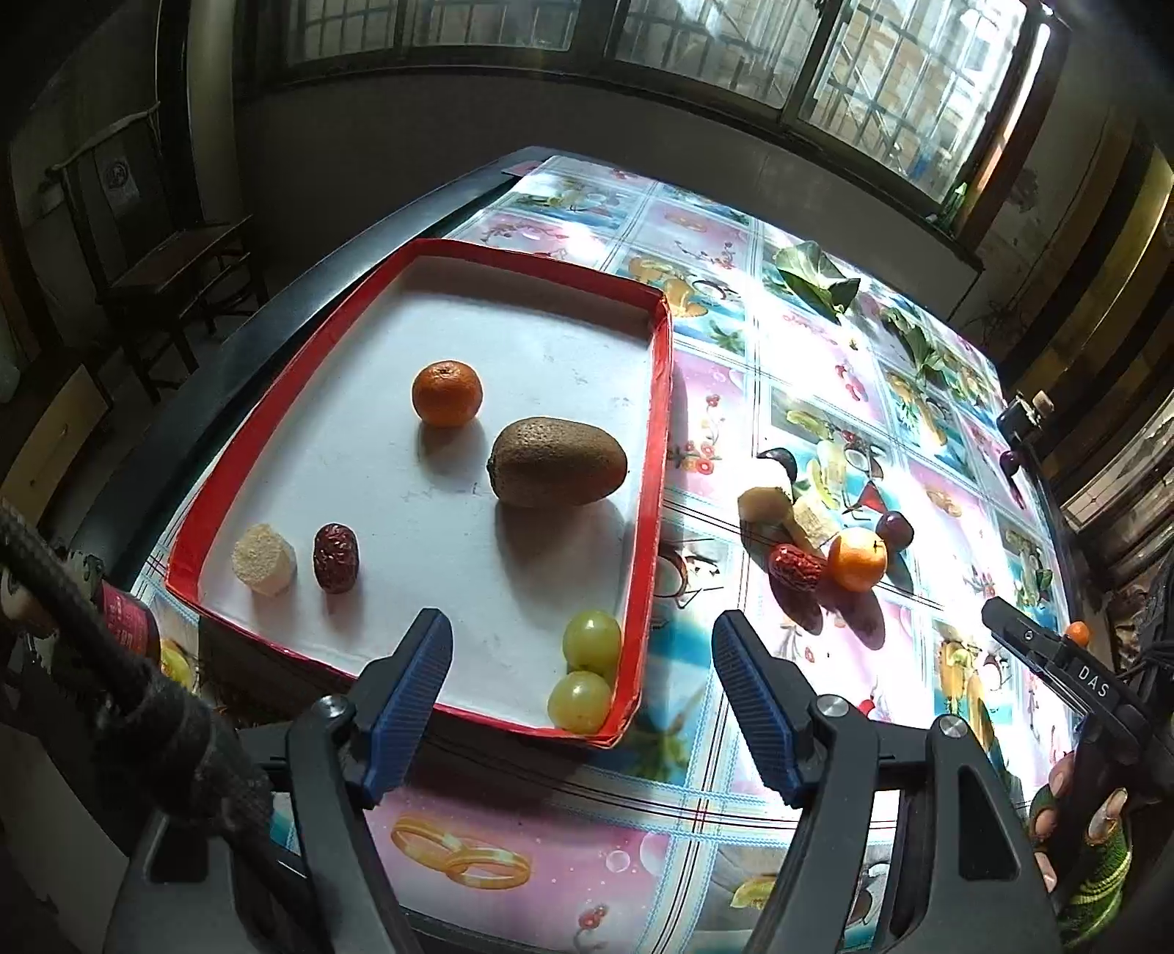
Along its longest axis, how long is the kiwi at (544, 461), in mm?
61
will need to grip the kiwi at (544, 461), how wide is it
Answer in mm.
37
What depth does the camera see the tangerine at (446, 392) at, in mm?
207
